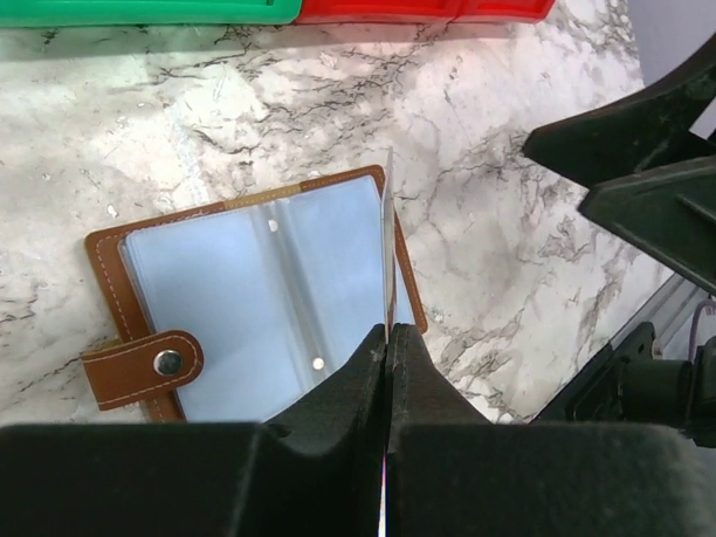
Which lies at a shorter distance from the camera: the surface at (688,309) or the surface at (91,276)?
The surface at (91,276)
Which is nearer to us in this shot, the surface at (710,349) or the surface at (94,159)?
The surface at (94,159)
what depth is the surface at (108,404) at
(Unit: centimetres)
18.9 cm
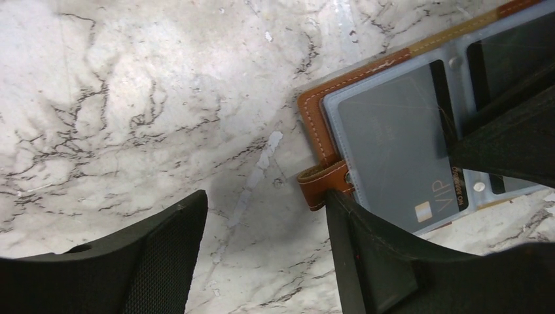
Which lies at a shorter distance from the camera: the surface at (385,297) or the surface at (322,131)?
The surface at (385,297)
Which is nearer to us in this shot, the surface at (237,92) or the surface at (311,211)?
The surface at (237,92)
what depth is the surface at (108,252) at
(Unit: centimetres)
6.8 cm
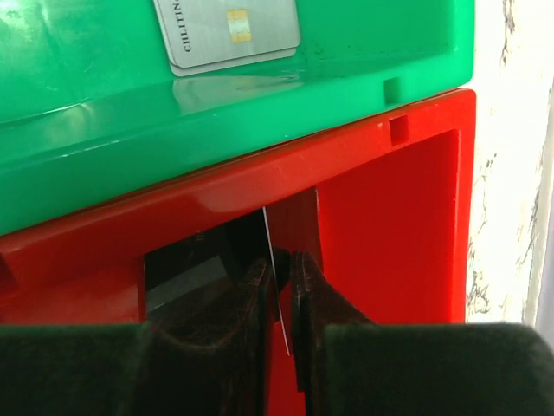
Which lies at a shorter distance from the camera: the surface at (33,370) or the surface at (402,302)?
The surface at (33,370)
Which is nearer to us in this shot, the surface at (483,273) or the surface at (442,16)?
The surface at (442,16)
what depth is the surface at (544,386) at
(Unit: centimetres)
2.9 cm
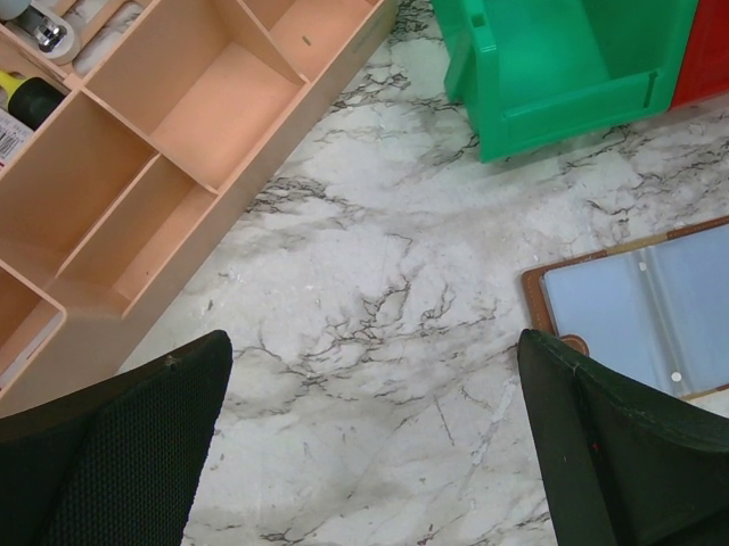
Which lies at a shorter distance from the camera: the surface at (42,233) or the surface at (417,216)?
The surface at (42,233)
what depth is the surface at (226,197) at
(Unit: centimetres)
27.4 cm
